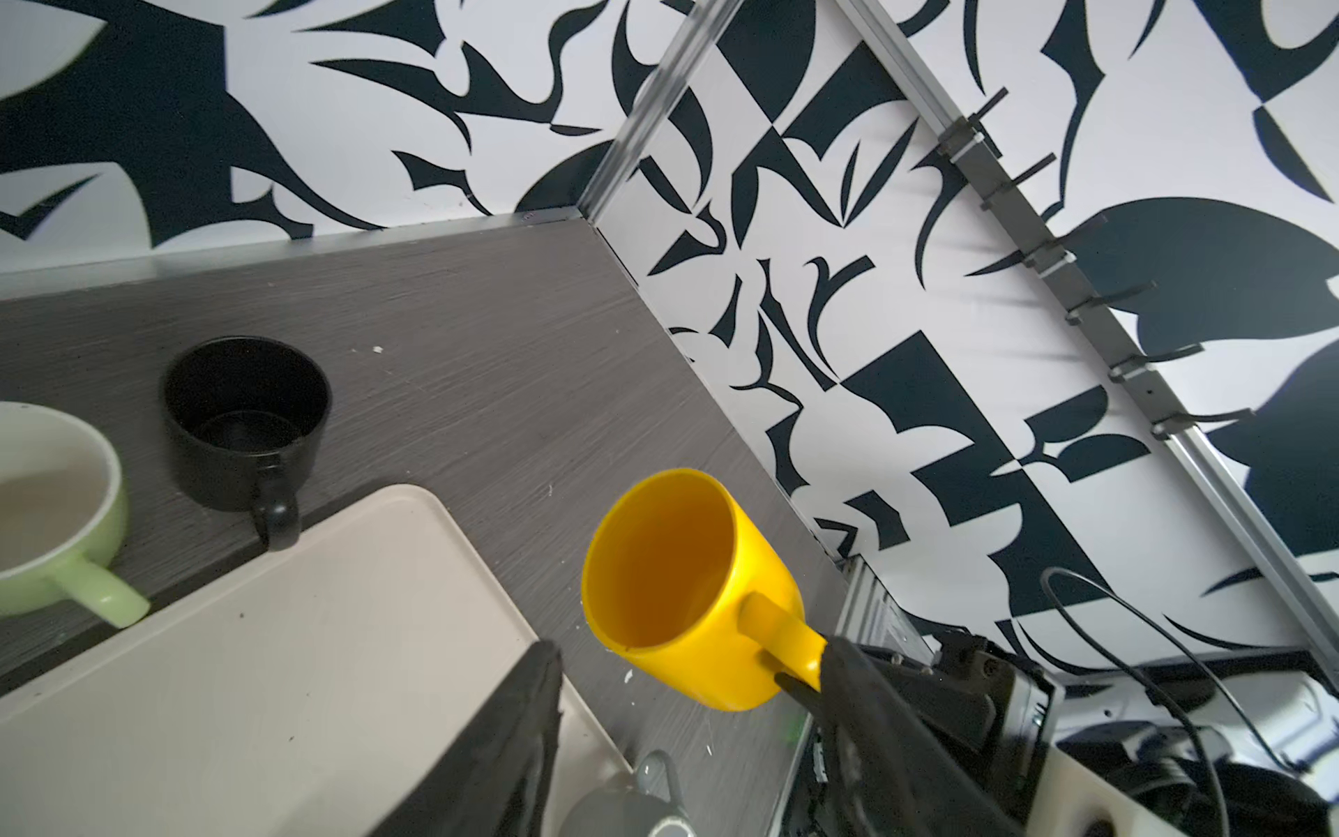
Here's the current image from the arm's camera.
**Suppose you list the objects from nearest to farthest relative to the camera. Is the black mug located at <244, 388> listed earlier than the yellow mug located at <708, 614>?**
no

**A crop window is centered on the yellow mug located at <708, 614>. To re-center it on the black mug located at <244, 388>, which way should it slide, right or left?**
left

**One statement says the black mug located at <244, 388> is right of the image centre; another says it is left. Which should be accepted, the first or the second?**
the second

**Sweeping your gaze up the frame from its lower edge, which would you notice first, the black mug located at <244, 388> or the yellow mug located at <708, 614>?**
the yellow mug

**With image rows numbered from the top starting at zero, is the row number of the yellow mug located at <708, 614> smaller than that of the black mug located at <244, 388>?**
no

